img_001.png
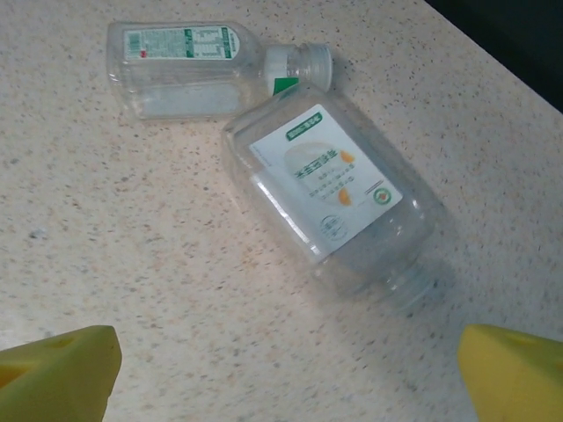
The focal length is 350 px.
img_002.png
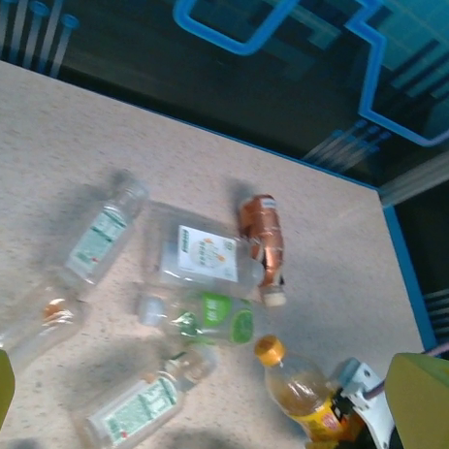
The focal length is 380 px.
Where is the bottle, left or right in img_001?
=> left
